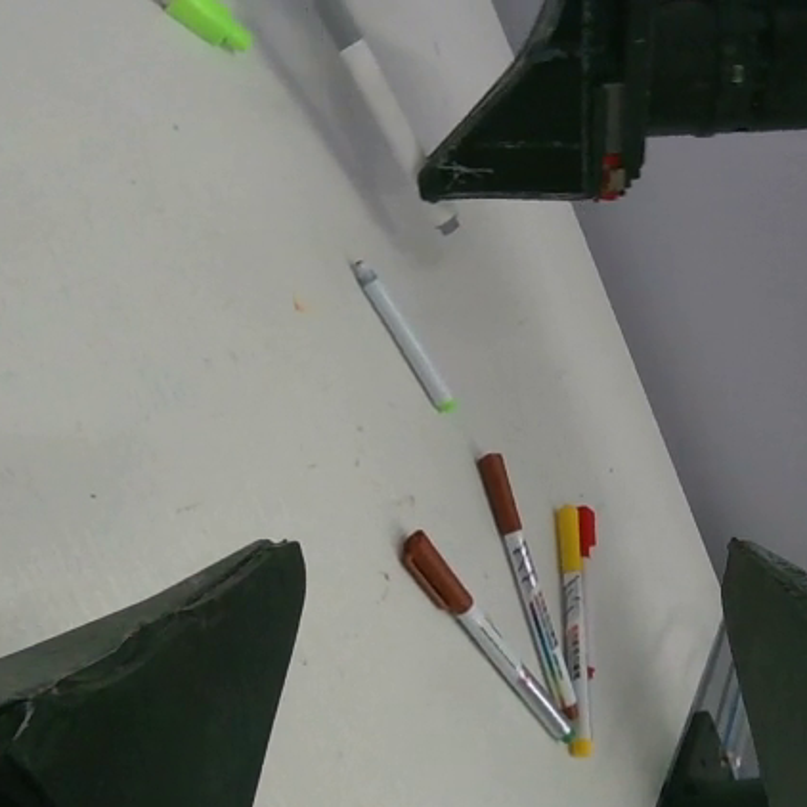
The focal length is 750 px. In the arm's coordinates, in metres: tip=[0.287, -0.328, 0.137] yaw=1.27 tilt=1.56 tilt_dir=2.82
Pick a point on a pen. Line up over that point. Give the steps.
Pen: at (423, 563)
Going straight down, the gripper lands at: (137, 679)
Gap right in the image ~ 0.100 m
Gap up in the image ~ 0.084 m
Image right, in the arm's axes = (cos(yaw), sin(yaw)) = (cos(1.27), sin(1.27)) = (0.296, 0.955)
Image up, in the arm's axes = (-sin(yaw), cos(yaw)) = (-0.955, 0.296)
Move = gap right * image right + gap up * image up = 0.100 * (0.296, 0.955) + 0.084 * (-0.955, 0.296) = (-0.051, 0.120) m
New position = tip + move = (0.287, -0.328) + (-0.051, 0.120) = (0.236, -0.208) m
Distance to move = sqrt((-0.051)**2 + 0.120**2) = 0.130 m
Lined up already (within 0.02 m)? 0.130 >= 0.02, so no
